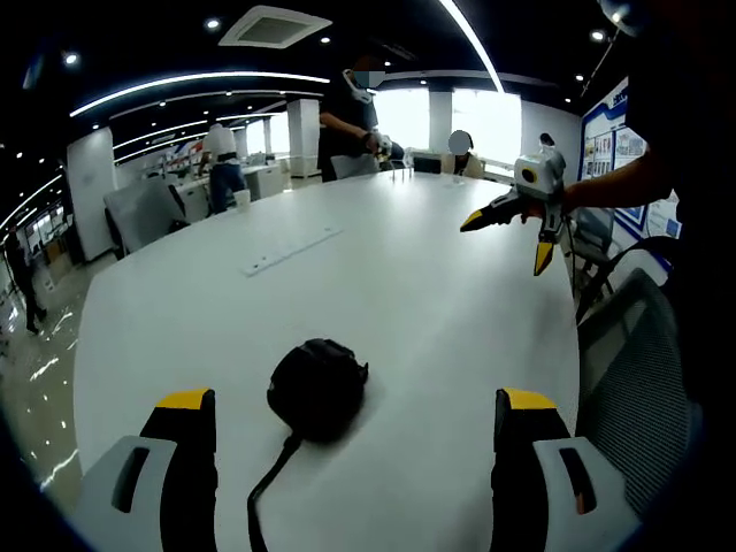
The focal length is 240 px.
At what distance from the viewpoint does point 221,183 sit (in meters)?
2.129

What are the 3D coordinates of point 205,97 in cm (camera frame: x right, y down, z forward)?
(-351.3, -399.2, 338.3)

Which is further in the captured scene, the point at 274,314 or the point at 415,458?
the point at 274,314

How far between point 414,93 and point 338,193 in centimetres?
556.9

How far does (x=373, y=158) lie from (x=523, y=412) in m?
1.774

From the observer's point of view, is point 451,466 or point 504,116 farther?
point 504,116

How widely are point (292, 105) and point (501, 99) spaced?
202.80 inches

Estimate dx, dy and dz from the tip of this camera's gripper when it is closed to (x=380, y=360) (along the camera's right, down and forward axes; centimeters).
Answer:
(1.8, 4.6, 16.8)

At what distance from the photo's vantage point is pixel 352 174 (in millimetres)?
1503

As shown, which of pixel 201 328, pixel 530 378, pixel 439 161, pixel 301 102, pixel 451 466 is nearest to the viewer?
pixel 451 466

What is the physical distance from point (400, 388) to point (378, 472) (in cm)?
10.2

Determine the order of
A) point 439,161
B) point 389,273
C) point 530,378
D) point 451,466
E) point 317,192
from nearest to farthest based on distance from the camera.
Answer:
point 451,466 → point 530,378 → point 389,273 → point 317,192 → point 439,161

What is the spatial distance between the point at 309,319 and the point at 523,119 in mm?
6244

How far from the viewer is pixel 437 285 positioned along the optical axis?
41.8 centimetres

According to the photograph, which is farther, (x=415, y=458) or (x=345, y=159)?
(x=345, y=159)

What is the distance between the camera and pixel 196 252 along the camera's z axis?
0.573 meters

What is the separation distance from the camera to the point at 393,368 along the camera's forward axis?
0.273 metres

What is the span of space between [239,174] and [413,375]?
2.731m

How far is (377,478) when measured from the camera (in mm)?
160

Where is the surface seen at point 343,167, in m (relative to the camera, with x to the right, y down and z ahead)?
(-0.124, -0.699, 1.444)

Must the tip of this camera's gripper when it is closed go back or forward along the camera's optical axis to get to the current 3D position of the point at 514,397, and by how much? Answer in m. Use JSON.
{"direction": "back", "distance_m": 0.031}

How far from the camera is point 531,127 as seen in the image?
3.700 metres

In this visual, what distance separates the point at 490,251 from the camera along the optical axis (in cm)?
54.4

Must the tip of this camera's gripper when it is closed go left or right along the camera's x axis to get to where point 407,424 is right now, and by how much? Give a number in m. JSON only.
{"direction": "right", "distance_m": 0.042}

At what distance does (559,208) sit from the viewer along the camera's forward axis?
0.837 ft

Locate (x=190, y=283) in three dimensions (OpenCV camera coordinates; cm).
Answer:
(-38.0, 1.7, 43.4)

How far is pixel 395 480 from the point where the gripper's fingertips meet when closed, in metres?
0.135
